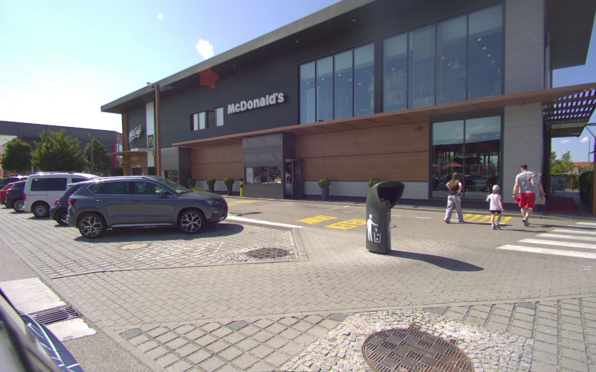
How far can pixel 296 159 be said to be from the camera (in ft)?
61.1

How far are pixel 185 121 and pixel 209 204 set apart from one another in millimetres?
20224

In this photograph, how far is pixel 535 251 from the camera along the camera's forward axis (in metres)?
5.83

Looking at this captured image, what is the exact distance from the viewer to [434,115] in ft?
43.7

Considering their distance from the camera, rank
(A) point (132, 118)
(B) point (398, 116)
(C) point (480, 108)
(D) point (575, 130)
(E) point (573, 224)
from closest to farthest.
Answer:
(E) point (573, 224), (C) point (480, 108), (B) point (398, 116), (D) point (575, 130), (A) point (132, 118)

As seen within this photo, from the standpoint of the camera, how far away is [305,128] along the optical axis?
16390 millimetres

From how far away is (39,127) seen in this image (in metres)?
62.9

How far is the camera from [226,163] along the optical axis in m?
23.2

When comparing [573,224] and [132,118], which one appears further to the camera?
[132,118]

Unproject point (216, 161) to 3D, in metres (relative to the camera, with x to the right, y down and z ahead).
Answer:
(-5.92, -1.73, 23.94)

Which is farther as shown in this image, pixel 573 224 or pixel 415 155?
pixel 415 155

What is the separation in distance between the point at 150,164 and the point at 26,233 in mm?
22713

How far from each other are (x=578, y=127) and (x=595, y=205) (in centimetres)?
826

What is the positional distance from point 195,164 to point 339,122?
50.1 ft

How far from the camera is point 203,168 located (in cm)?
2515

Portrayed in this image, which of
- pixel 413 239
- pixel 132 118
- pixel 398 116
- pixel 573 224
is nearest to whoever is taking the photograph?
pixel 413 239

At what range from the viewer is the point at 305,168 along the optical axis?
18.2 meters

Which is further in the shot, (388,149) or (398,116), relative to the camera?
(388,149)

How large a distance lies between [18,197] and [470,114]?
68.7 feet

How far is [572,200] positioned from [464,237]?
1317cm

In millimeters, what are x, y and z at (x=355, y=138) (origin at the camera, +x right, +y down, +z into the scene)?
(3210, -2347, 16032)

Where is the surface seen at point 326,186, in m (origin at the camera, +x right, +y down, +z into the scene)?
(1.77, 0.06, 16.47)

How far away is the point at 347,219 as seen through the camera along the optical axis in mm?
11061
